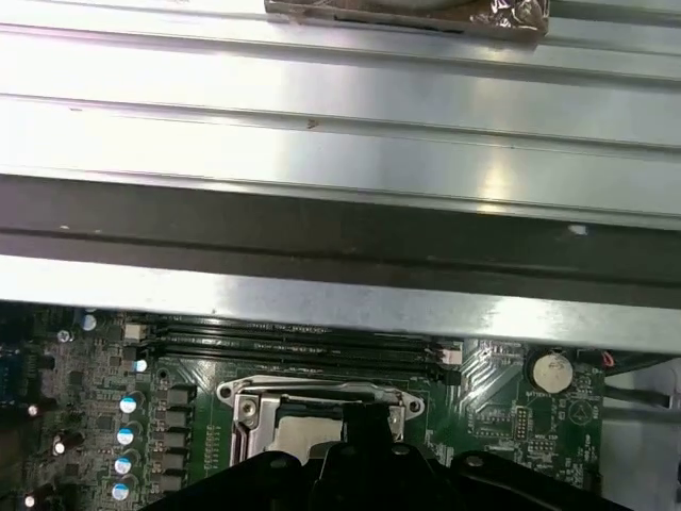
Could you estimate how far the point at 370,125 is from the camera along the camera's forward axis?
0.241 metres

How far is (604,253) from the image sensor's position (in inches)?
2.46

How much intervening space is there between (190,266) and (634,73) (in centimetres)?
28.4

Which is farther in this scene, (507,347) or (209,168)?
(209,168)

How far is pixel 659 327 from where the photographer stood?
6.3 centimetres

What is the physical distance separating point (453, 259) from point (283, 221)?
0.026 m

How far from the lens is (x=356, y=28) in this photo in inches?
9.45

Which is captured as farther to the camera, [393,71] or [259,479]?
[393,71]

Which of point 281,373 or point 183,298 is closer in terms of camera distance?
point 183,298

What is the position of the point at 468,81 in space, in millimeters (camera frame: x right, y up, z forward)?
(75, 102, 240)

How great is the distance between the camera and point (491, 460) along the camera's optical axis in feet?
0.355

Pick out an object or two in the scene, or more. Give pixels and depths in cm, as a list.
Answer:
- cpu (297, 430): 20.1 cm

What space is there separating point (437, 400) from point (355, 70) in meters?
0.185

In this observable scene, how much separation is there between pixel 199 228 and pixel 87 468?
0.207 metres

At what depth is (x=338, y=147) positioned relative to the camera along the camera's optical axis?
24.1 centimetres

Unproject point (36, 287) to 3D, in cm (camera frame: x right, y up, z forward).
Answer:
(-4.5, -0.4, 6.2)

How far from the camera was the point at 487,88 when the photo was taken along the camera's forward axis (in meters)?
0.240

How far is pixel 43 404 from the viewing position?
0.202 meters
